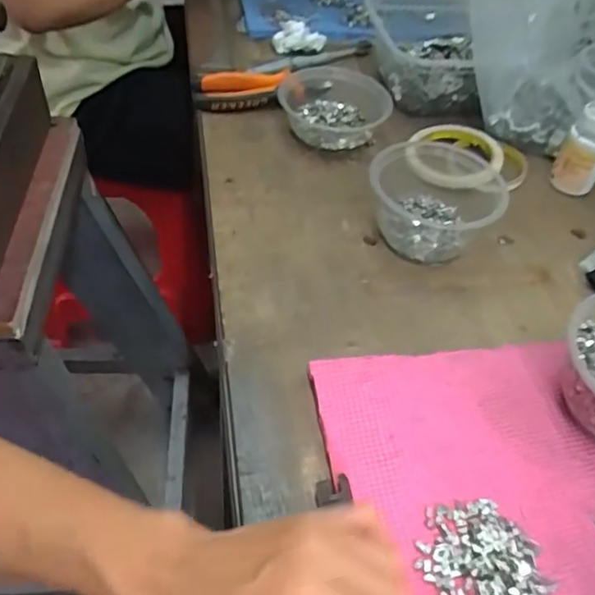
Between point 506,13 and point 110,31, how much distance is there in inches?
20.70

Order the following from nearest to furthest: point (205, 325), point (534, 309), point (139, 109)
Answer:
point (534, 309), point (139, 109), point (205, 325)

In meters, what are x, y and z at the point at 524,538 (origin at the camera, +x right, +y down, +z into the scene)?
(0.133, 0.141, 0.348)

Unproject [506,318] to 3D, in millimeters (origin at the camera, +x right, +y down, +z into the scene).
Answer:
(169, 17, 483)

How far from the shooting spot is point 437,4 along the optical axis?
0.737m

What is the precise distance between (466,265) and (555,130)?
0.234m

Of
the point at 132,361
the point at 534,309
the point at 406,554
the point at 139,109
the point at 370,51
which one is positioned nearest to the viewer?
the point at 406,554

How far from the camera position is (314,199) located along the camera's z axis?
1.854 feet

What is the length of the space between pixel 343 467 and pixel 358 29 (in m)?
0.586

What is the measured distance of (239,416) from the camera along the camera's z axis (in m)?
0.405

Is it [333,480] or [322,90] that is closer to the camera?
[333,480]

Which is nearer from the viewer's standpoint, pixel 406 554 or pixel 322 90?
pixel 406 554

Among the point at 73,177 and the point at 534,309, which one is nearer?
the point at 534,309

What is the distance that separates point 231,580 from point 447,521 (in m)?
0.154

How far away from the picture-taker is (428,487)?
366 millimetres

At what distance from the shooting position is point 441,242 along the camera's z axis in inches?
20.11

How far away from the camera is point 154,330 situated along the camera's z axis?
0.939 metres

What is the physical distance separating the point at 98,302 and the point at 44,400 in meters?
0.287

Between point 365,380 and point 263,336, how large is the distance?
0.276 ft

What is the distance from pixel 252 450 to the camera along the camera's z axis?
38.7 cm

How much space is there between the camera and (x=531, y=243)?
544 millimetres

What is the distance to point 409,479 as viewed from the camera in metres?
0.368

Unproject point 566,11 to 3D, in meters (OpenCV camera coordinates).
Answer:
(0.279, -0.295, 0.617)
